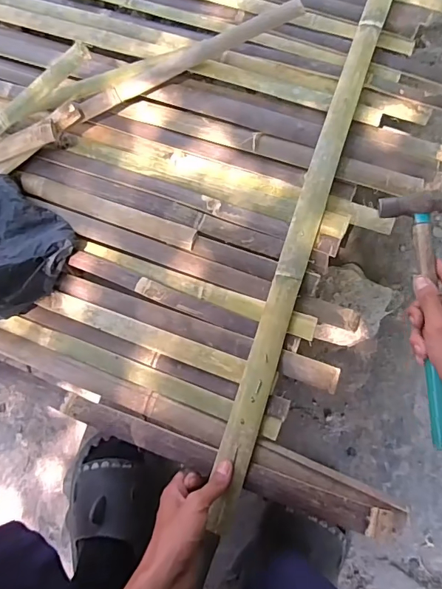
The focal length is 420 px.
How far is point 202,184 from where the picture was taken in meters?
0.589

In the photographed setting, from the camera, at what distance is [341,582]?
0.662 m

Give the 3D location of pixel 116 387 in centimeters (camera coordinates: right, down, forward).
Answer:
(-13.4, 11.8, 56.4)

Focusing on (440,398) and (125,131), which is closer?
(440,398)

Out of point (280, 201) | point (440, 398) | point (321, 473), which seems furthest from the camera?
point (280, 201)

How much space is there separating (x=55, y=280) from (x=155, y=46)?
0.384 meters

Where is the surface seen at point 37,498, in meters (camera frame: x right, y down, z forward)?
(-0.284, 0.314, 0.695)

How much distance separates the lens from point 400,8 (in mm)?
598

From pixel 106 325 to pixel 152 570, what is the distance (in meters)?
0.289

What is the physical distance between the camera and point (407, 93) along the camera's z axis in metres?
0.565

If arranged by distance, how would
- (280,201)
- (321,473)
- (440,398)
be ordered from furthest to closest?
(280,201), (321,473), (440,398)

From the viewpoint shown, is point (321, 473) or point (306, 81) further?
point (306, 81)

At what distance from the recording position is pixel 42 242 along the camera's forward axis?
59.7 cm

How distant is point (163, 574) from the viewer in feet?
1.423

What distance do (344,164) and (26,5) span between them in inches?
23.24

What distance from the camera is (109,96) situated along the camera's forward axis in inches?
23.75

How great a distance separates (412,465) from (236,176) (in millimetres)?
509

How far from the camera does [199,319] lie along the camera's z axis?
1.838 ft

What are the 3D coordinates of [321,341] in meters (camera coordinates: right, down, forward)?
(0.146, 0.064, 0.608)

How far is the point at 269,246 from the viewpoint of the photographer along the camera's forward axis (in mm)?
557

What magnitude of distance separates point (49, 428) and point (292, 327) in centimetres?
43.3

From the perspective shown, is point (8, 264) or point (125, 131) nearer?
point (8, 264)

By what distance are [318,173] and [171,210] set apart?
208 mm
